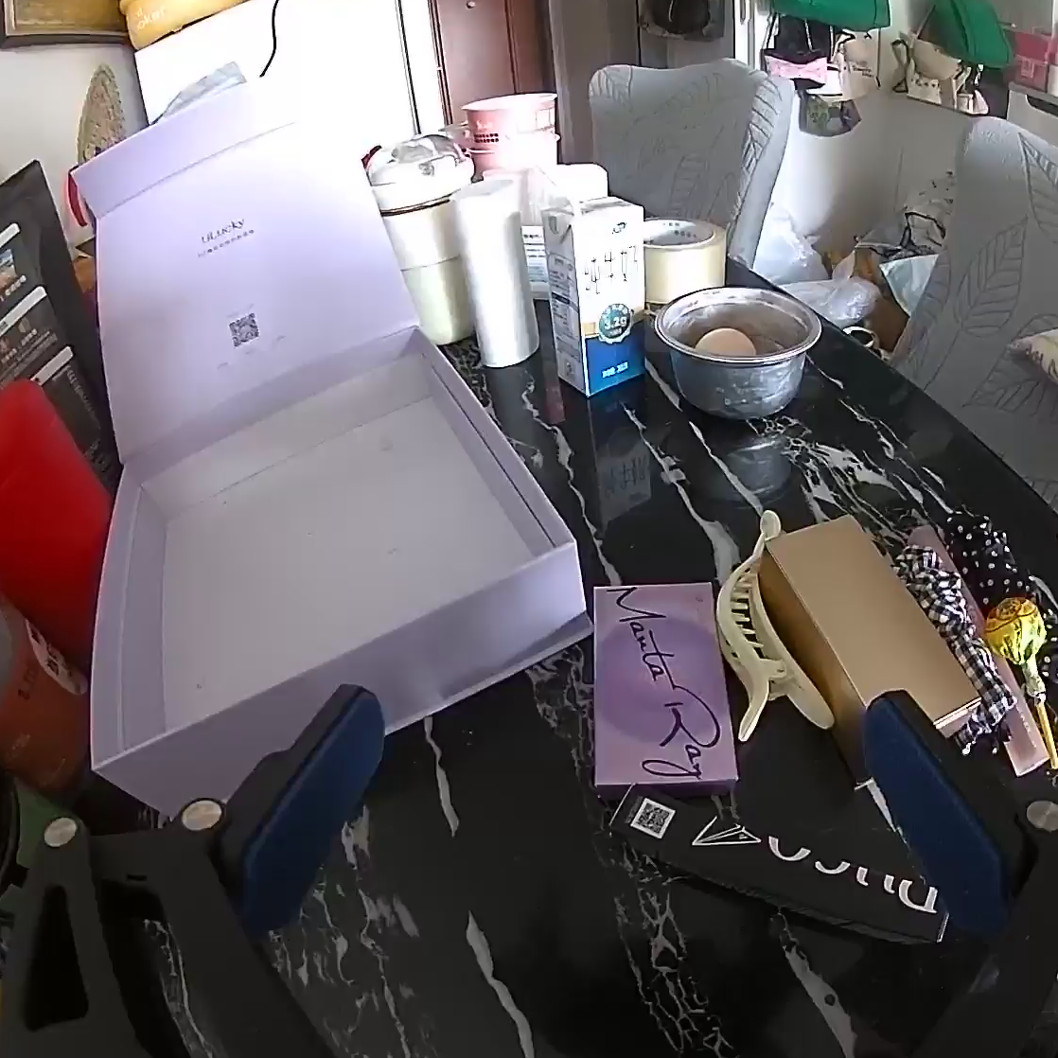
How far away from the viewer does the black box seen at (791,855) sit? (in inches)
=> About 6.1 inches.
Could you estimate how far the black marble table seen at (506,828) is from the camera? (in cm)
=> About 19.1 centimetres.
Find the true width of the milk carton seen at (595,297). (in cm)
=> About 5.8 centimetres.
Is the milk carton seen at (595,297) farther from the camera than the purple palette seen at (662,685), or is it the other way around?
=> The milk carton.
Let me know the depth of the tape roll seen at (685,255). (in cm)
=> About 43.7 centimetres.
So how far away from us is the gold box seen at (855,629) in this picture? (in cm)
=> About 19.9 centimetres.
